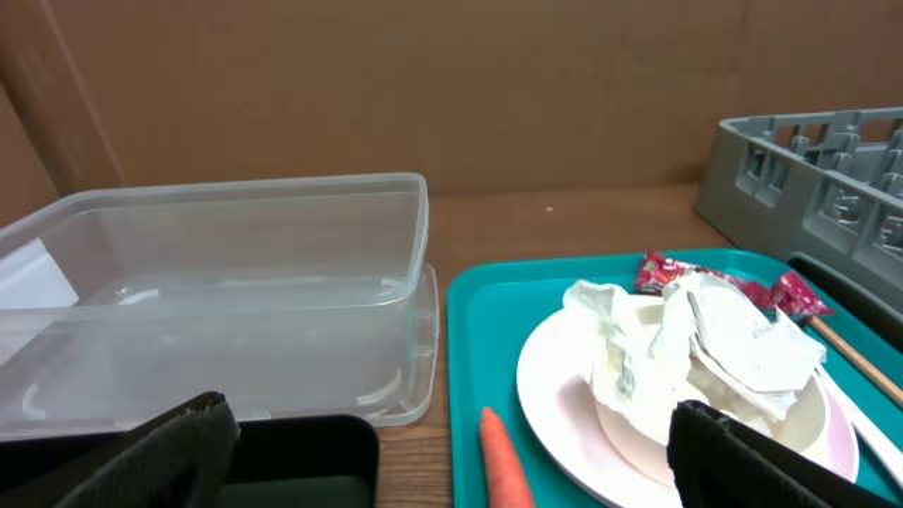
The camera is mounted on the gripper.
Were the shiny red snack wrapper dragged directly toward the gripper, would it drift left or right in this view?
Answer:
left
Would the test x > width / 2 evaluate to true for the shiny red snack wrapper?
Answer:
yes
